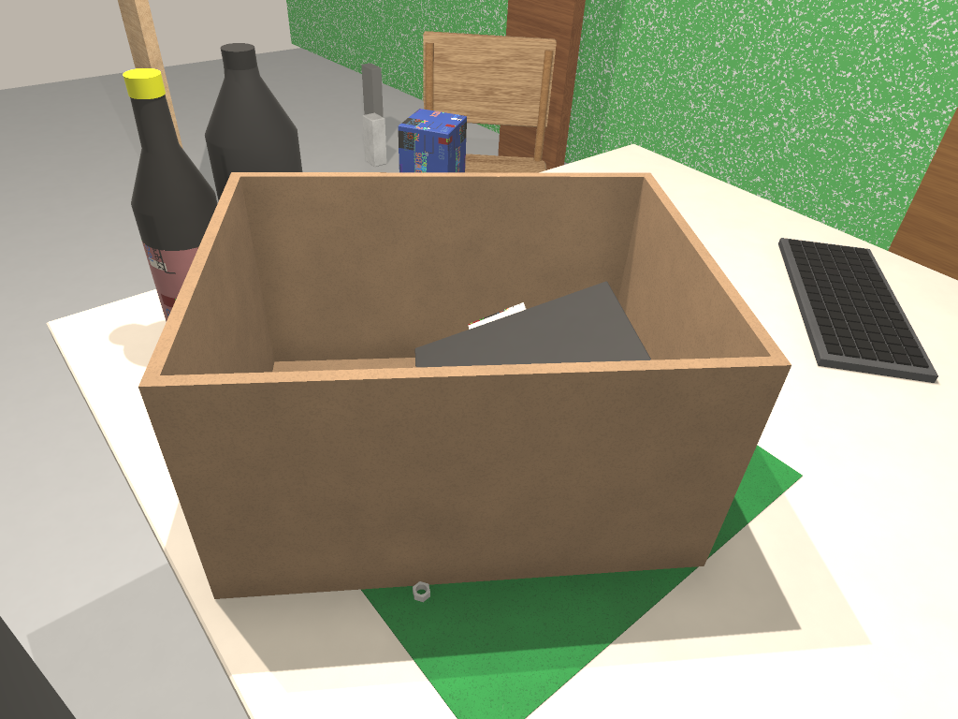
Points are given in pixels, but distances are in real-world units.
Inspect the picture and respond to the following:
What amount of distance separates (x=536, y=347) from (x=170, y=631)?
1252 millimetres

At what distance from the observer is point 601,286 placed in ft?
2.06

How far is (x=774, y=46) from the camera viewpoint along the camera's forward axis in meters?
2.53

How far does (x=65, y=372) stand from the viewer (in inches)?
81.17

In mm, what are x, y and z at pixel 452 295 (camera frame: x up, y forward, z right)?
(68, 718, -28)

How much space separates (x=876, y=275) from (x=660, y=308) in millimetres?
499

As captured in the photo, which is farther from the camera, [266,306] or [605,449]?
[266,306]

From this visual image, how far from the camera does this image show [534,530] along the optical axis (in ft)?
1.68

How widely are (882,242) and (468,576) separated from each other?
2.58 metres

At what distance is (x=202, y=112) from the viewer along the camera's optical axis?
3842 millimetres

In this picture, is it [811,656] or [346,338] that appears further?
[346,338]

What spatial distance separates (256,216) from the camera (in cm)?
63.8

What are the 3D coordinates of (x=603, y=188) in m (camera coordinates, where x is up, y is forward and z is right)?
(0.167, 0.658, 0.122)

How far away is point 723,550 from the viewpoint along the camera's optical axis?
1.916 feet

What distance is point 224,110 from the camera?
2.053ft

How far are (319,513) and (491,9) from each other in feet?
11.73

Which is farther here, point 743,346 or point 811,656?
point 811,656
